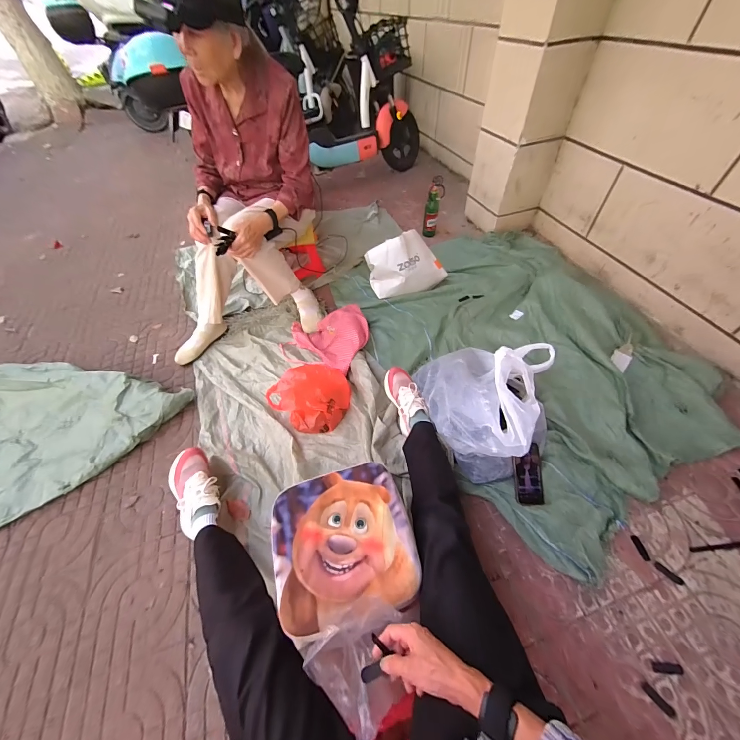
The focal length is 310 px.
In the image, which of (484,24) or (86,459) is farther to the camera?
(484,24)

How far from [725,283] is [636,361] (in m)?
0.348

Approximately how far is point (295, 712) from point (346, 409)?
2.277ft

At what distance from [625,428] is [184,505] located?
4.121 ft

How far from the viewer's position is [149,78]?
151.7cm

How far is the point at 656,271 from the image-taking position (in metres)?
1.217

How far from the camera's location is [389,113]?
219.5 centimetres

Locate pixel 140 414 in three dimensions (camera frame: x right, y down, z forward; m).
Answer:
(-0.768, 0.149, 1.045)

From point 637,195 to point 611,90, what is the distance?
0.402m

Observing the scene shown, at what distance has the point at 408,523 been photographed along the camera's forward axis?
2.005ft

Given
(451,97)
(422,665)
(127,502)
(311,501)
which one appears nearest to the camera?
(422,665)

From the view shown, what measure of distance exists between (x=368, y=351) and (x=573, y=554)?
33.69 inches

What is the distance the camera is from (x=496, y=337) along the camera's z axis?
1.255 metres

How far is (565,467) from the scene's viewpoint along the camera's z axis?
899mm

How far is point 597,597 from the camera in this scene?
0.726 m

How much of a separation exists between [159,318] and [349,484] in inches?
53.25

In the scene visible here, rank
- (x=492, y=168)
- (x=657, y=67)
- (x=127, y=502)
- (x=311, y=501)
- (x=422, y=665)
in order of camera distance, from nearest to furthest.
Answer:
(x=422, y=665) → (x=311, y=501) → (x=127, y=502) → (x=657, y=67) → (x=492, y=168)

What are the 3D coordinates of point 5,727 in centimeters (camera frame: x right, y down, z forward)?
(-77.2, 75.7, 66.2)

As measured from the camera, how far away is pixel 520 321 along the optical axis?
129.2cm

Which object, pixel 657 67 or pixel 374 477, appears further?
pixel 657 67

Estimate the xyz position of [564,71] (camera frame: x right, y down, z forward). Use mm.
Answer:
(744, -1142, 1198)

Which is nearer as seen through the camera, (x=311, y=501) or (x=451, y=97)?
(x=311, y=501)

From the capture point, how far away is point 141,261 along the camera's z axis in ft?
5.803
